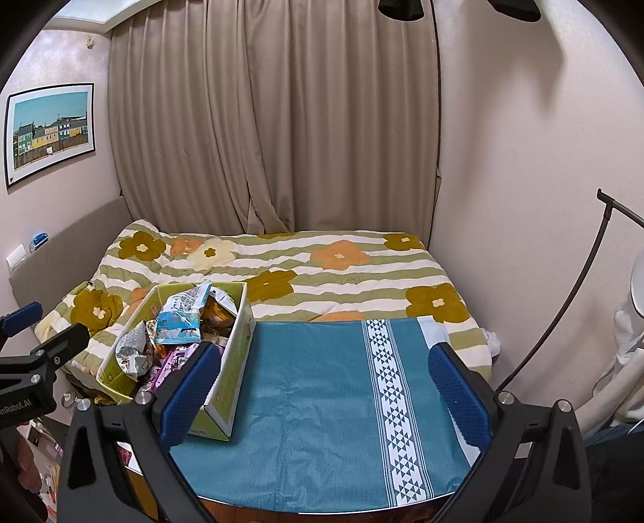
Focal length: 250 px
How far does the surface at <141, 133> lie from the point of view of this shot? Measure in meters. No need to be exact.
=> 1.1
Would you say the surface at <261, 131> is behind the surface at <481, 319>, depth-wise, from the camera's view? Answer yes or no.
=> yes
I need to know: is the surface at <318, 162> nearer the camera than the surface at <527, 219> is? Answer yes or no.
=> no
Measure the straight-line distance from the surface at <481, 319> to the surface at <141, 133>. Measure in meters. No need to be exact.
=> 2.3
